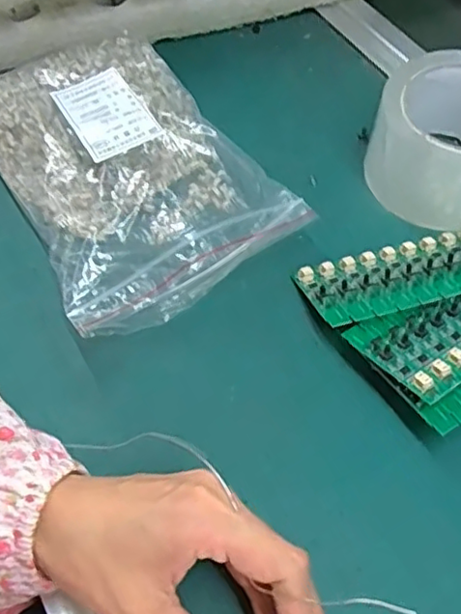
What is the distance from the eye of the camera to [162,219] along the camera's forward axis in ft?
1.20

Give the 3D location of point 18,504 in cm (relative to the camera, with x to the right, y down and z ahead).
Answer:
(-9.0, 8.4, 25.8)

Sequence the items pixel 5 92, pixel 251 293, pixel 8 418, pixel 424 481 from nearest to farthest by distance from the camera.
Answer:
pixel 8 418
pixel 424 481
pixel 251 293
pixel 5 92

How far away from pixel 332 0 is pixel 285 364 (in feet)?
1.17

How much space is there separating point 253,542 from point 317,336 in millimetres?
159

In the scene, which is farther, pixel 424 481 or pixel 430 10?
pixel 430 10

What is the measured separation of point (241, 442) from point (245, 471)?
0.02 metres

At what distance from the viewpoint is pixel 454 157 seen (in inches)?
15.98

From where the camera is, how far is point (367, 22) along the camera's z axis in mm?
569

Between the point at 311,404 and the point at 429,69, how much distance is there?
9.44 inches

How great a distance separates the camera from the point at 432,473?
33.5 centimetres

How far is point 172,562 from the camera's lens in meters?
0.24

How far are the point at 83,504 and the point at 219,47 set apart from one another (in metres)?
0.40

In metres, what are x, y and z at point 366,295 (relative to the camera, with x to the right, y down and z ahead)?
(0.079, -0.006, 0.367)

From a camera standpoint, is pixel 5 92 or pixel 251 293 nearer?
pixel 251 293

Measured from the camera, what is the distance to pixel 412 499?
1.077 feet

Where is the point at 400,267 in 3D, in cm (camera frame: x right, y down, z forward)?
(10.4, -2.4, 38.8)

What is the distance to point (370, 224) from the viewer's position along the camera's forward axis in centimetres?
43.2

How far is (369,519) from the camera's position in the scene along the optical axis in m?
0.33

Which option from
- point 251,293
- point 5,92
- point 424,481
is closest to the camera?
point 424,481

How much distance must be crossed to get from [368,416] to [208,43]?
34.4 cm

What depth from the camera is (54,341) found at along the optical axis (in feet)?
1.21
